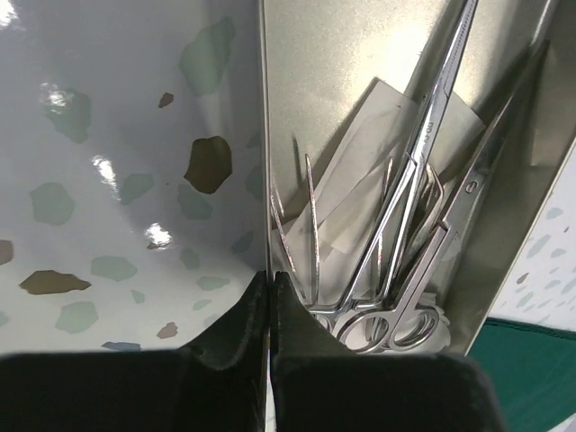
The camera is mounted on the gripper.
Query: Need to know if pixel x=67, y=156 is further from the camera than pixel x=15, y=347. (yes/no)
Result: No.
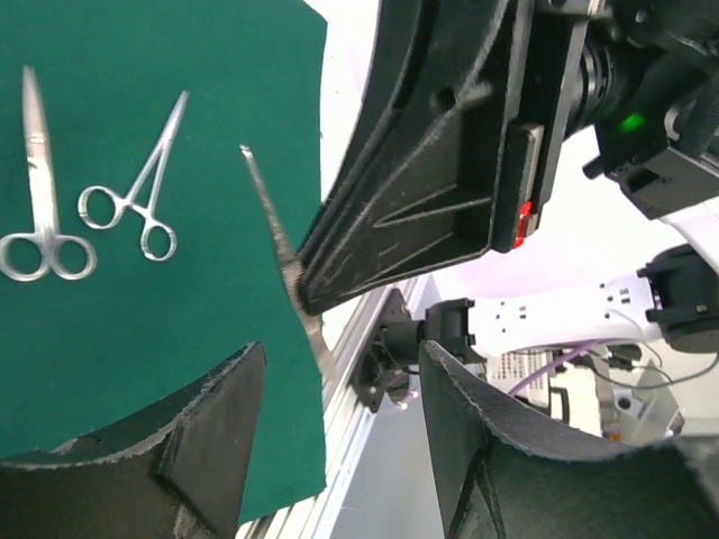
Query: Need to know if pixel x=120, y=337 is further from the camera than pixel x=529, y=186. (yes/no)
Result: Yes.
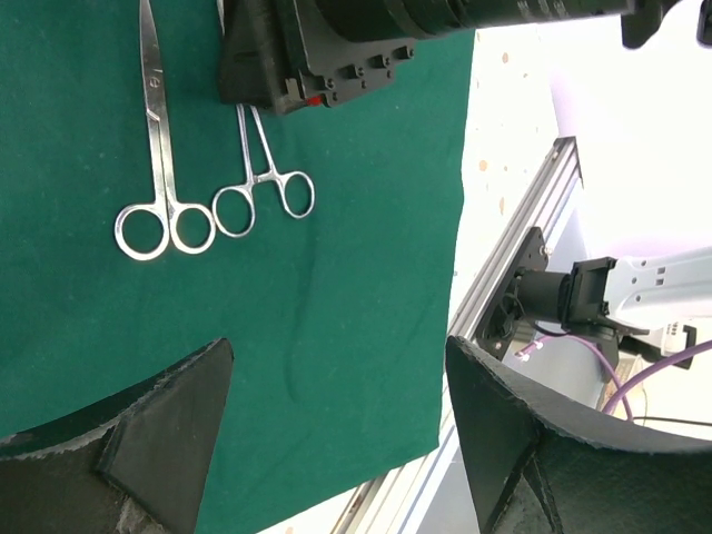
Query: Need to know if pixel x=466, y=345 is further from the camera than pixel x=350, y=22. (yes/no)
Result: No.
